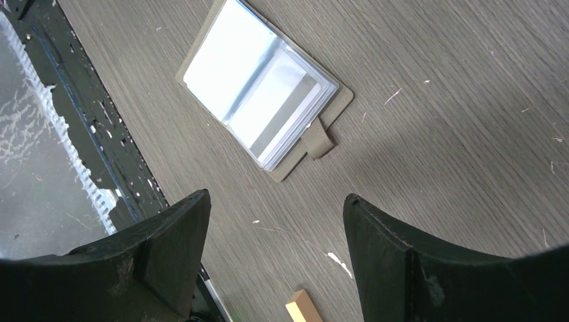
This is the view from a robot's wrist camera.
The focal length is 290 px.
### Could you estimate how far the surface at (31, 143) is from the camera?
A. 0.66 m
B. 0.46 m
B. 0.46 m

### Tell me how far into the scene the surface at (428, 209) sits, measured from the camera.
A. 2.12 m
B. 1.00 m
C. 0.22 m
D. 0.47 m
C. 0.22 m

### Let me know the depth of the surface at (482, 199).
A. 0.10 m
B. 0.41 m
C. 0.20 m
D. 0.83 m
C. 0.20 m

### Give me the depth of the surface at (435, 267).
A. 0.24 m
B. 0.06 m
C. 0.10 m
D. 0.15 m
B. 0.06 m

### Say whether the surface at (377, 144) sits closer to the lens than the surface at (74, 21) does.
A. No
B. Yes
B. Yes

